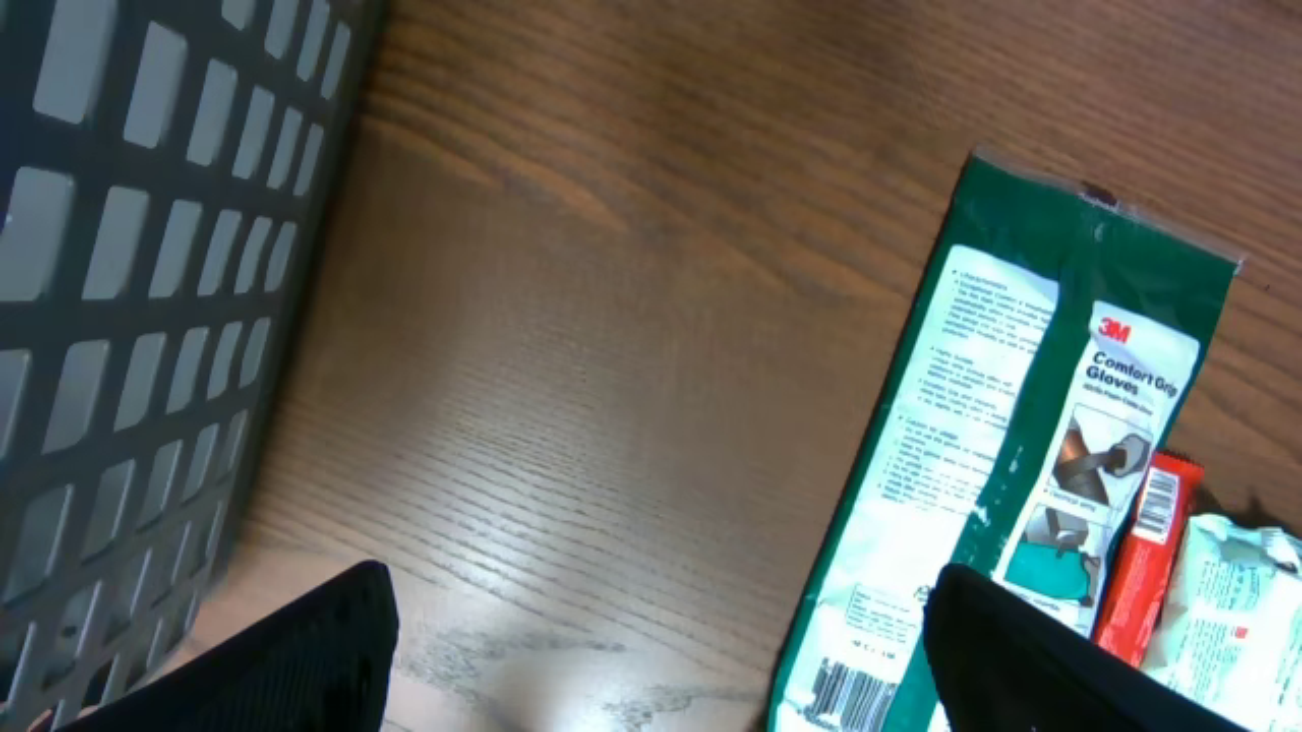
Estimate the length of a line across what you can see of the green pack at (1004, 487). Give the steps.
Physical size: about 12.2 cm
Endpoints: (865, 435), (1118, 530)
Size in pixels = sqrt((1118 - 865)^2 + (530 - 435)^2) = 270 px
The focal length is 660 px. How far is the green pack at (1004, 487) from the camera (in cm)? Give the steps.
Distance = focal length * physical size / size in pixels = 660 * 12.2 / 270 = 29.8 cm
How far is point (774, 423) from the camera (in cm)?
30.2
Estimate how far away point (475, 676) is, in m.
0.308
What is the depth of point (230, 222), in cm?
19.2
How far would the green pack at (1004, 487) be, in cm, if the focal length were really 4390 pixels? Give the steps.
Distance = focal length * physical size / size in pixels = 4390 * 12.2 / 270 = 198.4 cm
